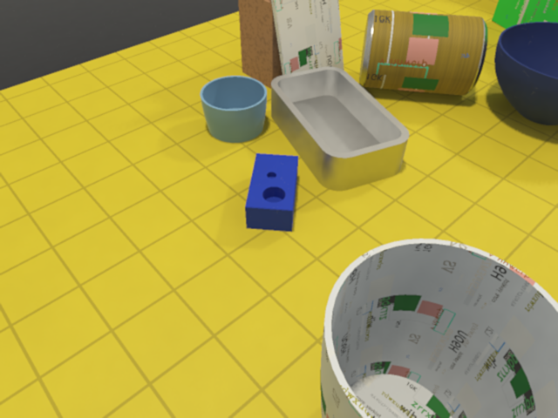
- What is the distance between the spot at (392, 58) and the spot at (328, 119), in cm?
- around 8.4 centimetres
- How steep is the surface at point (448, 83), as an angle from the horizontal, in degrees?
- around 72 degrees
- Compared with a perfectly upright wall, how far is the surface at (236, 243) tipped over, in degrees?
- around 90 degrees
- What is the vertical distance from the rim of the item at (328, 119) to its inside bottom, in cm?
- around 2.8 centimetres
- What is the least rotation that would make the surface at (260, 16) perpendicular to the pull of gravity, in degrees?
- around 90 degrees
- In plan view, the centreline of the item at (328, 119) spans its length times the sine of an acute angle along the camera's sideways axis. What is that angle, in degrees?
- around 24 degrees
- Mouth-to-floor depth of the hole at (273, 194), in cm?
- around 1.1 centimetres
